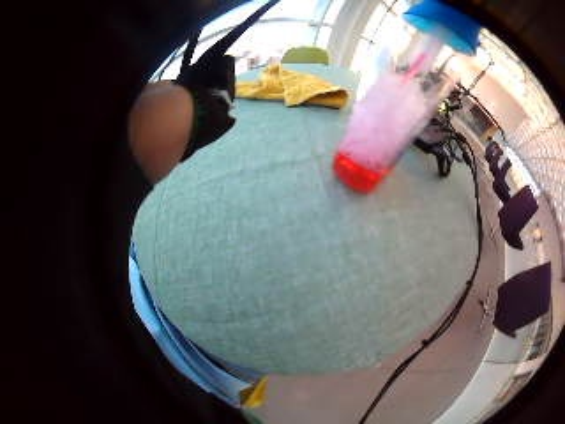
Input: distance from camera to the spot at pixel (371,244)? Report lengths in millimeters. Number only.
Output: 124
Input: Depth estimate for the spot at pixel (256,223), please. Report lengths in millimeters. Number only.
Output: 107
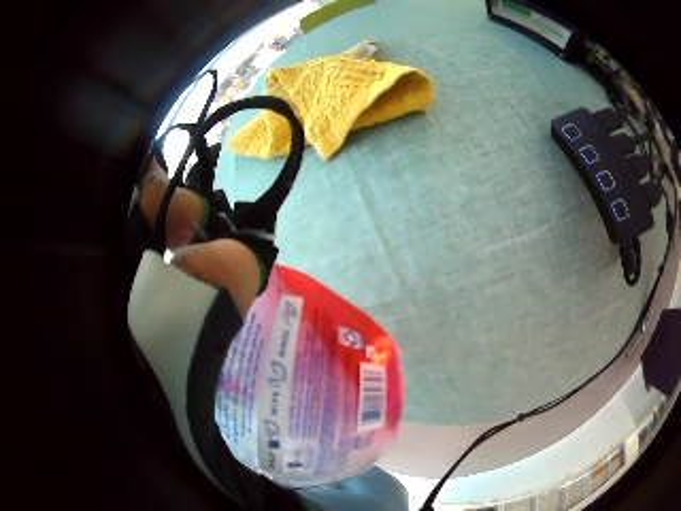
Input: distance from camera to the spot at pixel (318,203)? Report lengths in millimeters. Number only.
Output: 137
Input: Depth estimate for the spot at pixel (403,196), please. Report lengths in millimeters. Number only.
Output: 115
